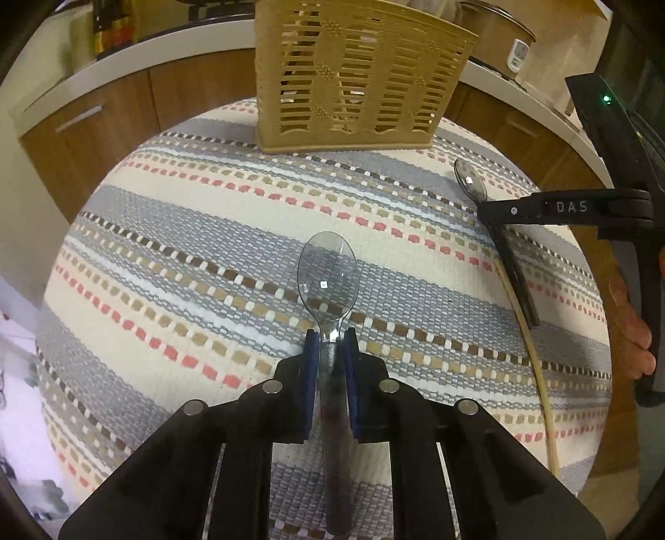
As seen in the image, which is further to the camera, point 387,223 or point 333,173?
point 333,173

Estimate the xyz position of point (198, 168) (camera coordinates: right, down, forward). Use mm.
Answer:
(-117, -93, 188)

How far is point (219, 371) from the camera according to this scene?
0.117 m

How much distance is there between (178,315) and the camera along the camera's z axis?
0.419ft

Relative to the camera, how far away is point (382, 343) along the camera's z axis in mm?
136

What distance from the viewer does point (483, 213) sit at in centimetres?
17.8

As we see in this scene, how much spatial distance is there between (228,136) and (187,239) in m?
0.132

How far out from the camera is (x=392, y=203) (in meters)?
0.191

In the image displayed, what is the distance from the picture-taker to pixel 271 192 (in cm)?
18.1

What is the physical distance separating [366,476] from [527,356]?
5.46 inches

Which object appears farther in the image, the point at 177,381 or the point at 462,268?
the point at 462,268

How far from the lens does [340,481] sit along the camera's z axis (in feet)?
0.298

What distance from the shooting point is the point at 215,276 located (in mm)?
143

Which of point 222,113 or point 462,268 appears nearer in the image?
point 462,268

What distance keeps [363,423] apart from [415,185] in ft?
0.652

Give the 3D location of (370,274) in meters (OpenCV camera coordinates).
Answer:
(0.024, 0.000, 0.157)

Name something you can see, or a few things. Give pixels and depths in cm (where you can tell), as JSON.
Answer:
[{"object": "tan slotted utensil basket", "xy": [357, 79], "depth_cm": 15.6}, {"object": "pot", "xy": [498, 29]}, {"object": "striped mat", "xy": [187, 232], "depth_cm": 15.5}, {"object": "clear plastic spoon", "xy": [328, 273]}]
